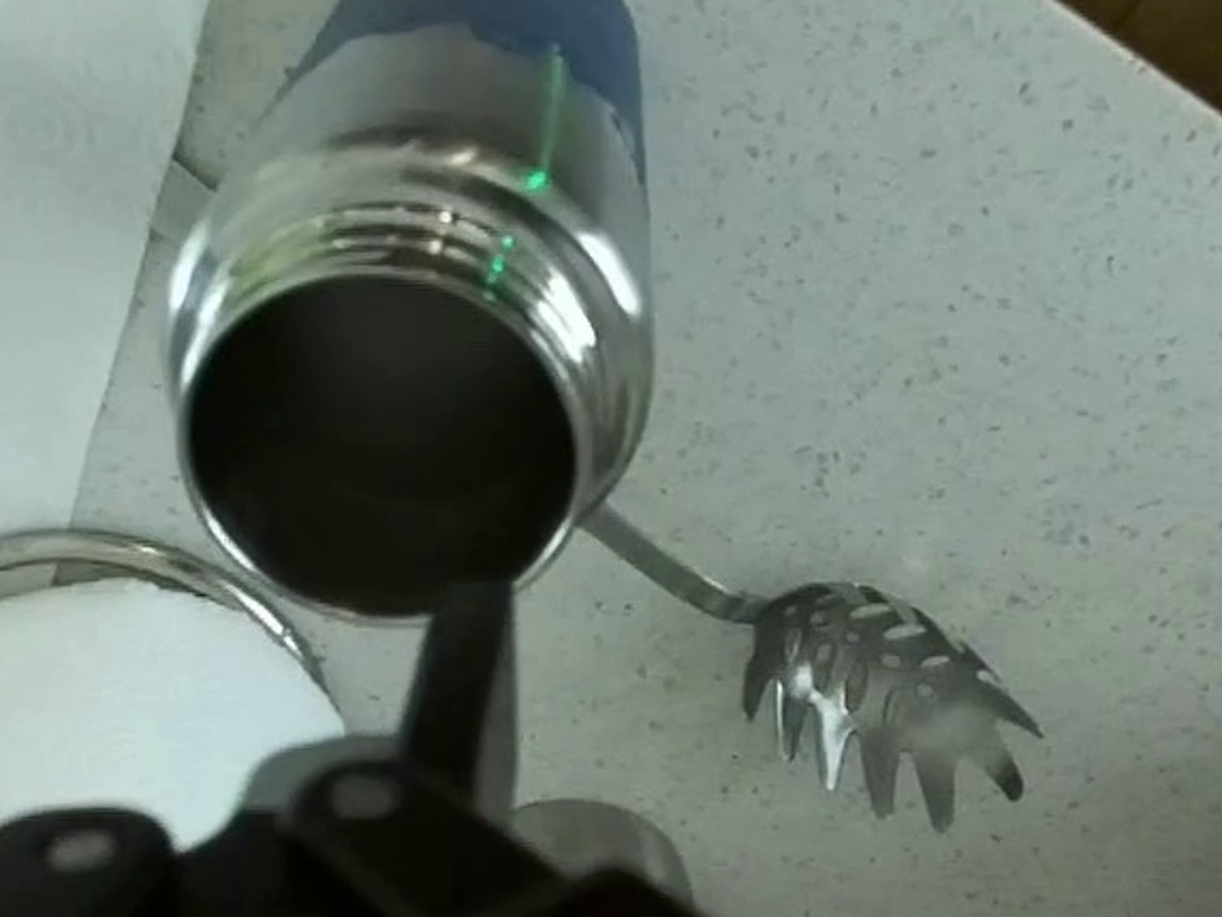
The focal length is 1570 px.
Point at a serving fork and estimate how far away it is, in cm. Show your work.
Location: (891, 687)
Edges: (762, 714), (862, 584)
Size in the image = √((862 − 762)² + (714 − 584)²) = 164 px
Real size ≈ 4.7 cm
Distance = focal length × real size / size in the image = 1570 × 4.7 / 164 = 45.0 cm
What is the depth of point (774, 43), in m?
0.380
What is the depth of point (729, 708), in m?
0.477
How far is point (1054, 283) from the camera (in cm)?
41.2
